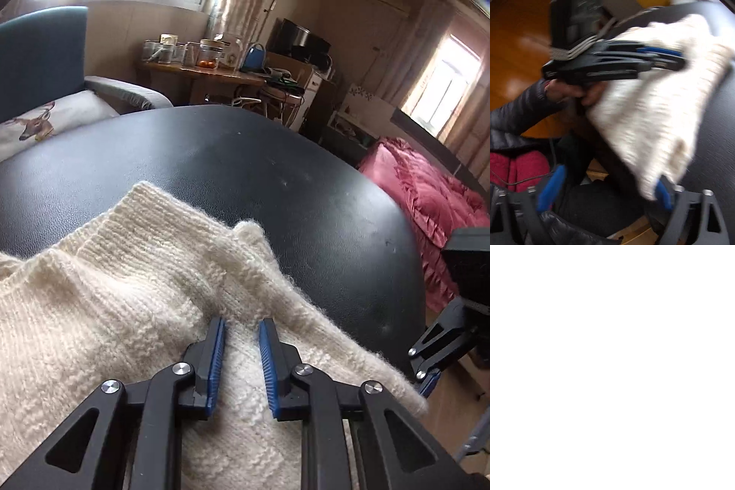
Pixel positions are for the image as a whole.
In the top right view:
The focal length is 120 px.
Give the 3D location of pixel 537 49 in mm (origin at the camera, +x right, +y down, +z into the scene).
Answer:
(-914, -955, 1014)

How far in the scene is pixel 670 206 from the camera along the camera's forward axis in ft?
0.19

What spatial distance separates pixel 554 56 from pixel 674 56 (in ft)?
0.48

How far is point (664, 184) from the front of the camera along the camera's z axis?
8.0 centimetres

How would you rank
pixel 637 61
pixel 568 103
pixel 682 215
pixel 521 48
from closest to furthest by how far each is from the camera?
pixel 682 215 < pixel 637 61 < pixel 568 103 < pixel 521 48

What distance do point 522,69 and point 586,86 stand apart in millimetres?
1425

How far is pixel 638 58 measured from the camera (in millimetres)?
105

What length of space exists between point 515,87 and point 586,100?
1.38 meters

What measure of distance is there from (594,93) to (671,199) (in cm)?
16.9

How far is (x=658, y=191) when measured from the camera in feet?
0.27

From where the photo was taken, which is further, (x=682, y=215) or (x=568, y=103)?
(x=568, y=103)

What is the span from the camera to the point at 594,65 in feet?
0.35

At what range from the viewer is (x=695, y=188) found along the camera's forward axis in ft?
0.30

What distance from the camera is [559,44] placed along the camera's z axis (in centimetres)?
10.1

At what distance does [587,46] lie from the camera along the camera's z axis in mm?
124

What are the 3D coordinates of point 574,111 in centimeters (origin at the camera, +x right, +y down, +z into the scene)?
(-7.5, -2.3, 22.1)

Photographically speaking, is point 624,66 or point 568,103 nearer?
point 624,66

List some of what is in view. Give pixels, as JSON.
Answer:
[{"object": "dark puffer sleeve", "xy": [510, 117]}, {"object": "sweater", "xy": [652, 105]}]
